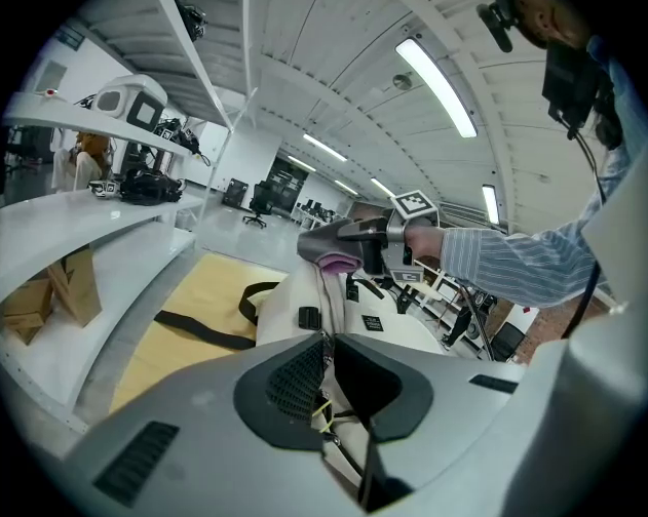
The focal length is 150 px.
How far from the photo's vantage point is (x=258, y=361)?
0.067 metres

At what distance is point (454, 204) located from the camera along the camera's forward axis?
3.255 metres

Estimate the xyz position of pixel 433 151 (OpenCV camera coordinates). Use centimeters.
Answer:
(195.7, -192.6, 210.3)

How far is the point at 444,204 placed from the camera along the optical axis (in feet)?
11.398

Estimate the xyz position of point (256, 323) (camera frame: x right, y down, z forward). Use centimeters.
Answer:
(-11.7, 11.2, 24.5)

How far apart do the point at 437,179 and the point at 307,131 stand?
3490 mm

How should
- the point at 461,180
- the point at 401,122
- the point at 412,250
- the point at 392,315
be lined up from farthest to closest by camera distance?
the point at 461,180 → the point at 401,122 → the point at 392,315 → the point at 412,250

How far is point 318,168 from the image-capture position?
16.128 ft

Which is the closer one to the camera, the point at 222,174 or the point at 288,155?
the point at 222,174

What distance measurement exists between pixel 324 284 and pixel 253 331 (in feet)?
0.495

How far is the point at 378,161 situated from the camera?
3.527 m

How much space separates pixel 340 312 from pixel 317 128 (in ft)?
14.557

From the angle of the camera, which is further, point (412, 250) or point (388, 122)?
point (388, 122)

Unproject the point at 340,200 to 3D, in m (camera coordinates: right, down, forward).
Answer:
(0.558, -1.986, 5.110)

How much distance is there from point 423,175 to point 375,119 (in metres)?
1.753

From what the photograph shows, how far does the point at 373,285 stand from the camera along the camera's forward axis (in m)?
0.308

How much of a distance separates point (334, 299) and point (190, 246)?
6.905 ft

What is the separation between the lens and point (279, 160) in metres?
4.686

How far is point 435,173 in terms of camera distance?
2.682 metres

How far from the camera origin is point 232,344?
0.203 metres

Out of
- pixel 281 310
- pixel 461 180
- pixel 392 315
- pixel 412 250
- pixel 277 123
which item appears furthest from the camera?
pixel 277 123

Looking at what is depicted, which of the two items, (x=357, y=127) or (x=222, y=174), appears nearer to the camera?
(x=357, y=127)

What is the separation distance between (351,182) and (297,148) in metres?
2.254
